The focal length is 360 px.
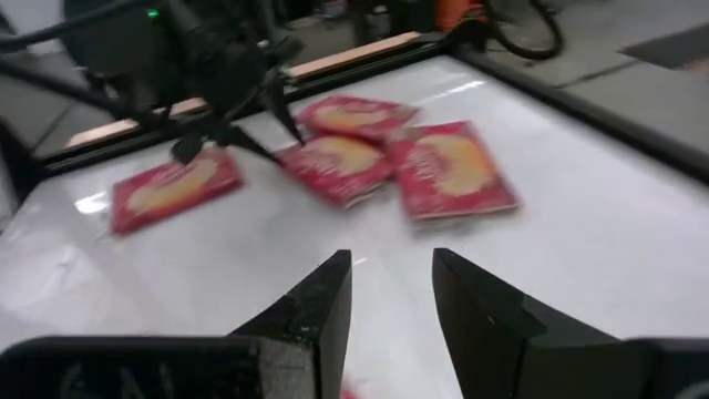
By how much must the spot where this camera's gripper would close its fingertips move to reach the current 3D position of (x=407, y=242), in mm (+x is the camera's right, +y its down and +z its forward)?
(36, 18, 216)

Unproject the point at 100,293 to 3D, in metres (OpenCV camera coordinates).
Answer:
(-0.249, 0.089, 0.346)

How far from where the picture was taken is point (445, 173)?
14.39 inches

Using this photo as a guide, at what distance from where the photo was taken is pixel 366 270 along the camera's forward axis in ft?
1.011

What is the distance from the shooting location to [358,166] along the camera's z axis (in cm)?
40.2

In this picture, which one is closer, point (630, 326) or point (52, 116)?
point (630, 326)

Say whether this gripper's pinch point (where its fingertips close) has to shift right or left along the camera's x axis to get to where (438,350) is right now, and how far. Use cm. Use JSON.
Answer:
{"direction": "right", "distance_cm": 4.6}

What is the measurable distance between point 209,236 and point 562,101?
1.433 ft

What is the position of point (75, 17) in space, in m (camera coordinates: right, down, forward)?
(-0.197, -0.130, 0.250)

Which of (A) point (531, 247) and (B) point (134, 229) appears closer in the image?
(A) point (531, 247)

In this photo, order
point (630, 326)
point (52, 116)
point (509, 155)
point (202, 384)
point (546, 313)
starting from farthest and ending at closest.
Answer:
point (52, 116) > point (509, 155) > point (630, 326) > point (546, 313) > point (202, 384)

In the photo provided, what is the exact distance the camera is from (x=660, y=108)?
1715mm

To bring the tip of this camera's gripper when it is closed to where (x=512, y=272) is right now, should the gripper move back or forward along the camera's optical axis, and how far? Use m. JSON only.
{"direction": "forward", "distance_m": 0.171}

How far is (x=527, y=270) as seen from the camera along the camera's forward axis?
0.913ft

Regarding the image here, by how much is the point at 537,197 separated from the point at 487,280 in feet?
0.955

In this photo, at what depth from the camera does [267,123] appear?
0.564m

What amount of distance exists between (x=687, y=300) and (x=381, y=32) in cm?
268.4

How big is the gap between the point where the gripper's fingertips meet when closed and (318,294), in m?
0.040

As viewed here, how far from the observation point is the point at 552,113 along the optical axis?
0.437 metres

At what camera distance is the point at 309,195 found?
0.404m

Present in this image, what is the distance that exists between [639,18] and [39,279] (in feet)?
11.680

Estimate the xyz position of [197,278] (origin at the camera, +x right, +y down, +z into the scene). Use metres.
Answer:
(-0.150, 0.073, 0.338)

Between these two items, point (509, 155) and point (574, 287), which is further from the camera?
point (509, 155)

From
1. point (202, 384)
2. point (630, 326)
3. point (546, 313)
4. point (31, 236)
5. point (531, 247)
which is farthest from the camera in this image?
point (31, 236)

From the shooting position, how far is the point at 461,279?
83mm

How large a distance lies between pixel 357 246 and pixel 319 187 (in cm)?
8.8

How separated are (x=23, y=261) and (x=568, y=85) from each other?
2.403 metres
